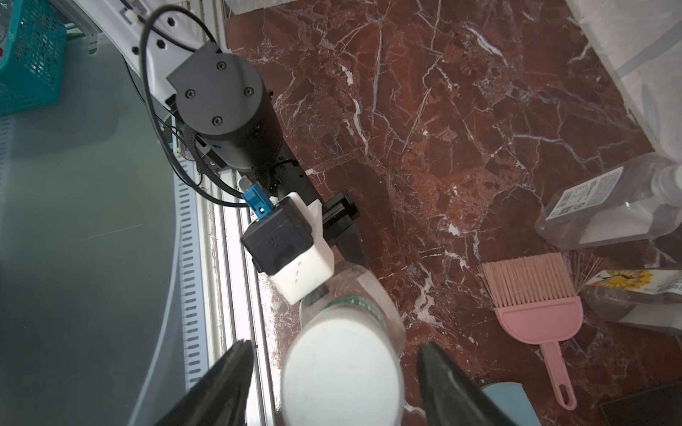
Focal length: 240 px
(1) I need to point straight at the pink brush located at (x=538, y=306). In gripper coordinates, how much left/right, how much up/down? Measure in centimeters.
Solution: Right: 30.6 centimeters, then down: 18.7 centimeters
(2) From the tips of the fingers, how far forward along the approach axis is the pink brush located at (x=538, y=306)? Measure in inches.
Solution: About 8.0 inches
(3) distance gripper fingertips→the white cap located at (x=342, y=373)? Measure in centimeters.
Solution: About 1.9 centimeters
